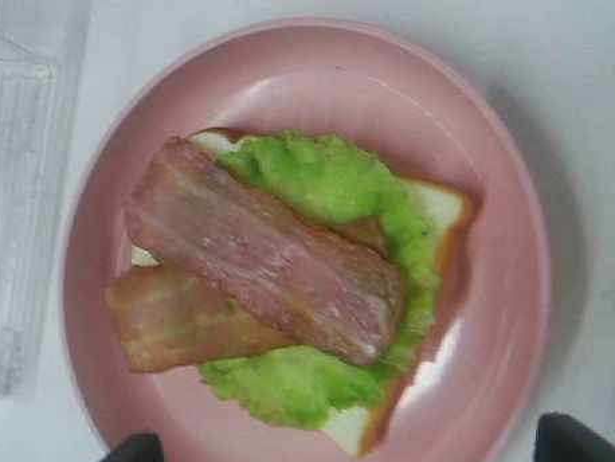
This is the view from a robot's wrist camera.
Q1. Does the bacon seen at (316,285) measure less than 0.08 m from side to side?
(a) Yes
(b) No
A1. (a) Yes

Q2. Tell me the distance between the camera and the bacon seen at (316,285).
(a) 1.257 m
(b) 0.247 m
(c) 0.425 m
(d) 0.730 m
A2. (b) 0.247 m

